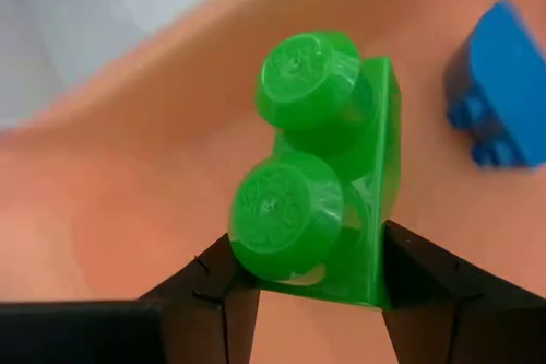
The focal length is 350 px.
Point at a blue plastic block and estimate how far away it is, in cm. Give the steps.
Location: (513, 106)
Endpoints: (466, 42), (545, 162)
Apparent span = √((545 - 466)² + (162 - 42)²) = 144 px
Physical span ≈ 4.2 cm
Distance from the camera = focal length · physical span / apparent span = 350 · 4.2 / 144 = 10.2 cm
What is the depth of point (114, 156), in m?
0.171
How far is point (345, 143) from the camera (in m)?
0.089
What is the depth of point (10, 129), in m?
0.184
